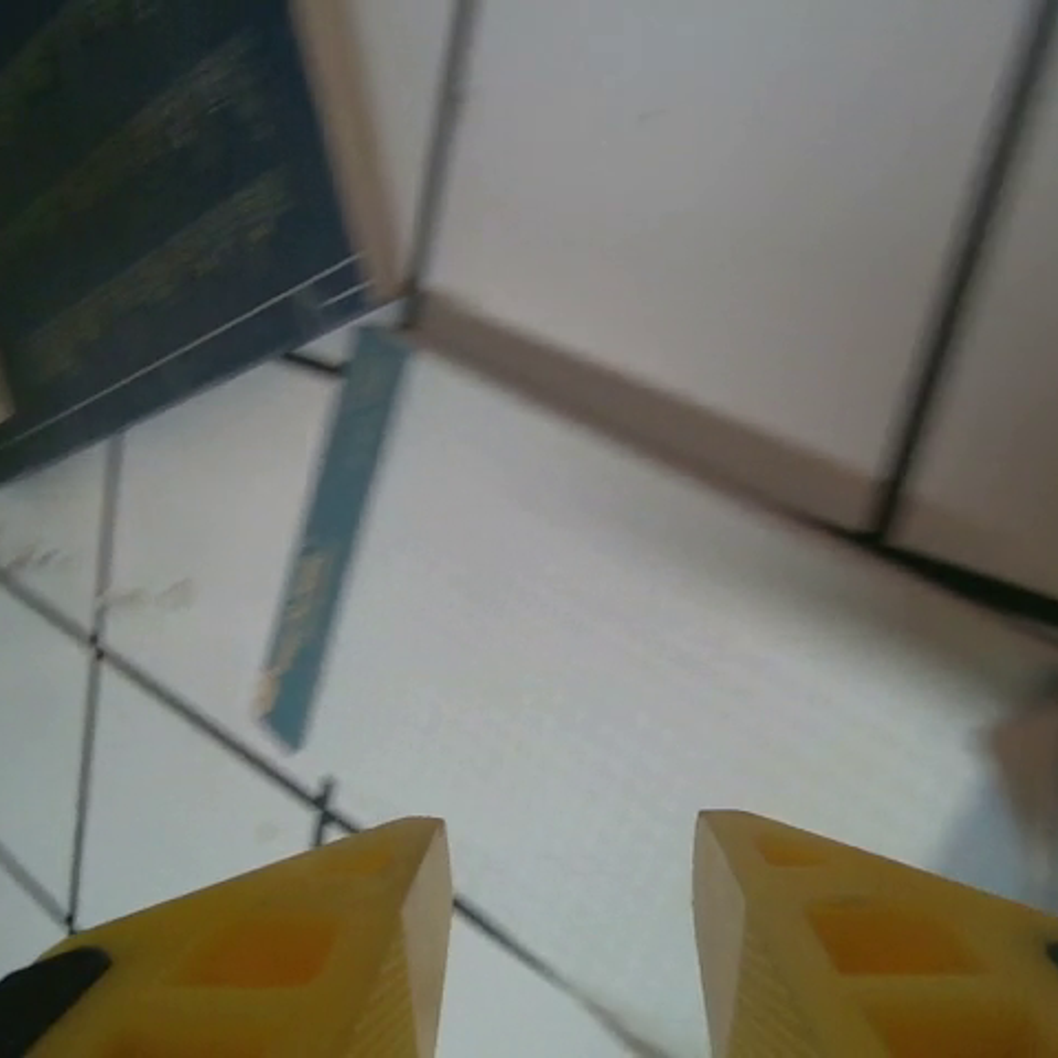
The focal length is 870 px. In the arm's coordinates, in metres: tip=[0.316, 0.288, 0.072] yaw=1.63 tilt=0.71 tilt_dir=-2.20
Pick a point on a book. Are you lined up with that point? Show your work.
Book: at (124, 197)
Where the gripper would land if it went straight down: (758, 742)
Error right in the picture ≈ -0.147 m
Error up in the picture ≈ 0.113 m
Picture right, in the arm's axes = (cos(yaw), sin(yaw)) = (cos(1.63), sin(1.63)) = (-0.059, 0.998)
Picture up, in the arm's axes = (-sin(yaw), cos(yaw)) = (-0.998, -0.059)
Move = error right * picture right + error up * picture up = -0.147 * (-0.059, 0.998) + 0.113 * (-0.998, -0.059) = (-0.104, -0.153) m
Target = tip + move = (0.316, 0.288) + (-0.104, -0.153) = (0.212, 0.135) m
Length of the move = sqrt((-0.104)^2 + (-0.153)^2) = 0.185 m
Lined up (within 0.02 m)? 0.185 >= 0.02, so no
